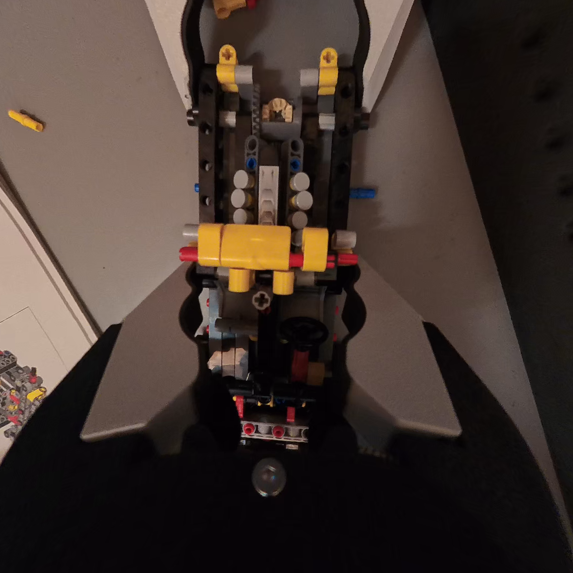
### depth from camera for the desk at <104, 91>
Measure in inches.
5.8

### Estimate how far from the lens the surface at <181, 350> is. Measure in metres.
0.078

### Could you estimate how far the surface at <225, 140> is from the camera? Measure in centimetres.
14.3

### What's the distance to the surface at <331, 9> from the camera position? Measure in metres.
0.138

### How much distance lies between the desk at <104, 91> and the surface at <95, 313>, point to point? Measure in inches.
5.1

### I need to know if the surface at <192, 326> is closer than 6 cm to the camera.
no

